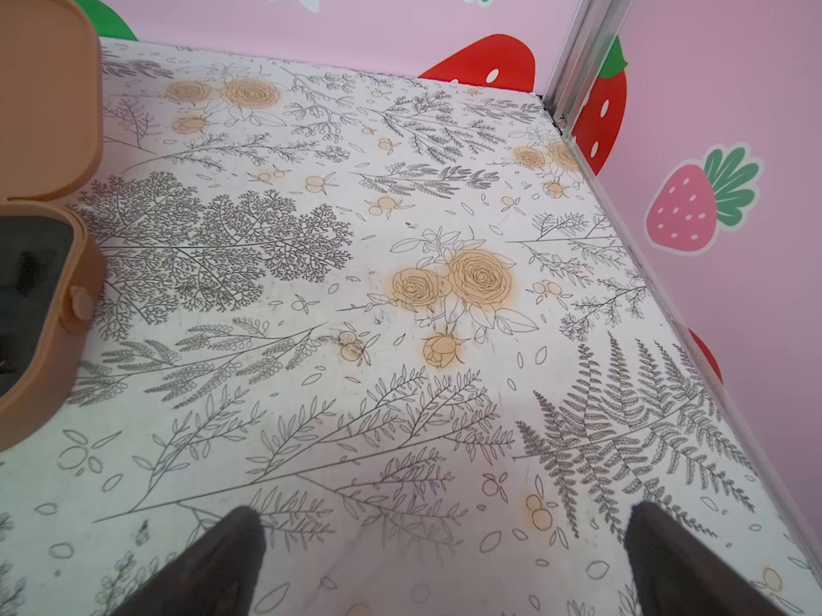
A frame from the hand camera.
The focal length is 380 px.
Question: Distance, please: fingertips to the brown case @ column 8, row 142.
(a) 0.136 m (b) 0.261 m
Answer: b

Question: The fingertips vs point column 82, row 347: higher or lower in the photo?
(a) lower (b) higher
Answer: a

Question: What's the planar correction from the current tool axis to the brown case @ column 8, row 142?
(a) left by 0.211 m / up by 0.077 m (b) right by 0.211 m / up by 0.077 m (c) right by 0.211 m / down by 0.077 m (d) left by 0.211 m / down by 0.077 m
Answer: a

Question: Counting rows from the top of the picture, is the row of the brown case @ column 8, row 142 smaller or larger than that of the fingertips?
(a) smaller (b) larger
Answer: a

